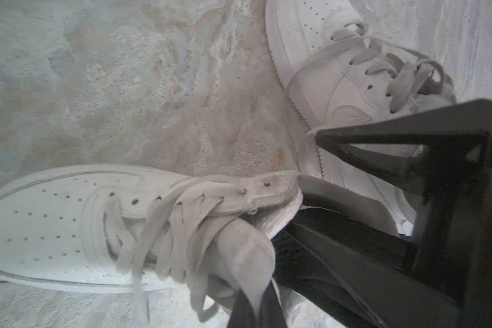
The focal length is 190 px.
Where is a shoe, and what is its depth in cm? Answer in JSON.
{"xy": [83, 224], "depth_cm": 14.0}
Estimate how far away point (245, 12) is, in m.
0.20
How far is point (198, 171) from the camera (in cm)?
19.2
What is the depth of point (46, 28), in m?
0.15
